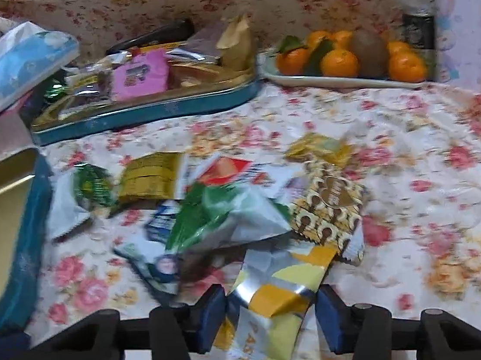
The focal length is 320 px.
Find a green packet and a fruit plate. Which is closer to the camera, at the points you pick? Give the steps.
Green packet: pixel (228, 215), depth ≈ 16.1 cm
Fruit plate: pixel (267, 58), depth ≈ 37.0 cm
Compare the depths: 16.1 < 37.0
Closer to the camera: green packet
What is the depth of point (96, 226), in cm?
22.5
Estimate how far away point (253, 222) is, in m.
0.157
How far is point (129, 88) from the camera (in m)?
0.317
